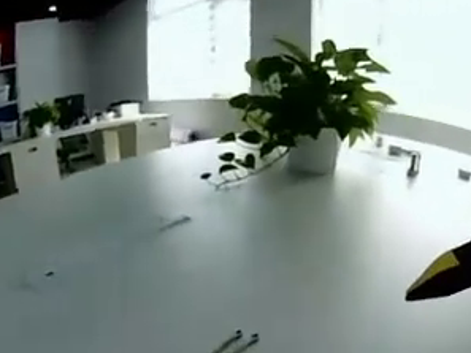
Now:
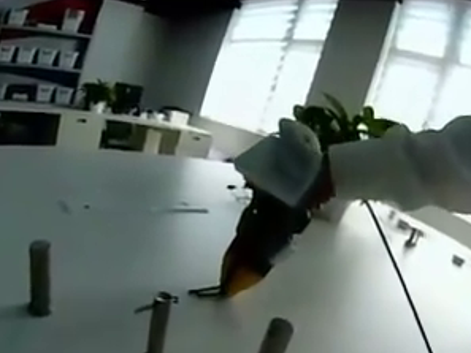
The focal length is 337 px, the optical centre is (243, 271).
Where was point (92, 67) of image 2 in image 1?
[27, 93]
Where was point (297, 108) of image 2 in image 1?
[248, 64]
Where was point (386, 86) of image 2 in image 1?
[327, 12]
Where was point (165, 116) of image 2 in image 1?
[115, 113]
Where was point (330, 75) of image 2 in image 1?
[267, 18]
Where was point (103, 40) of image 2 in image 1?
[29, 63]
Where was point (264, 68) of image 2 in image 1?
[196, 33]
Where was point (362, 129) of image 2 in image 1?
[328, 65]
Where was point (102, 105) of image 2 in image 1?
[48, 126]
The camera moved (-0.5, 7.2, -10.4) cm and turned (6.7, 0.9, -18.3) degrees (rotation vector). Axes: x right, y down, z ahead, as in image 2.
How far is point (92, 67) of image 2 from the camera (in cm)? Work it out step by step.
Match in image 1: (27, 93)
Lens distortion: too large to triangulate
Depth ≈ 424.3 cm
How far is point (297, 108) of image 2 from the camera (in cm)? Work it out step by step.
Match in image 1: (248, 64)
Lens distortion: too large to triangulate
Depth ≈ 90.5 cm
